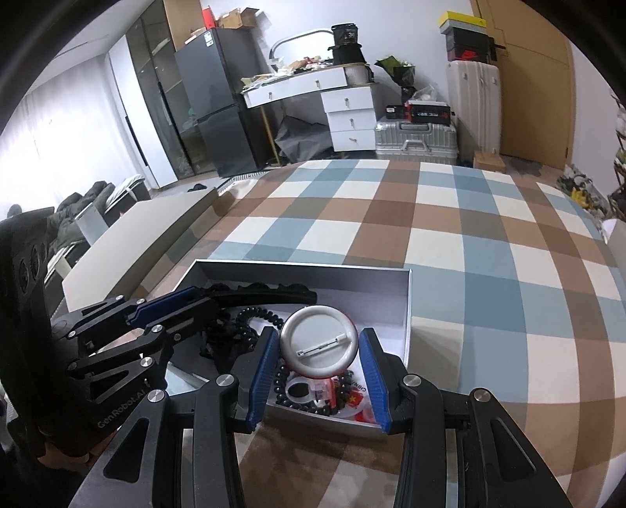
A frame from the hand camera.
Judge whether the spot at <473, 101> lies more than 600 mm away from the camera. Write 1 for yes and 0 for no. 1
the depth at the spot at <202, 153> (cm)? 205.7 cm
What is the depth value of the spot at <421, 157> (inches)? 45.8 in
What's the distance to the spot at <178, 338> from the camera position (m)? 0.120 m
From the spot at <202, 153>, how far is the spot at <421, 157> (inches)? 81.4 in
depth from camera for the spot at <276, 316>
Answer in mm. 193 mm
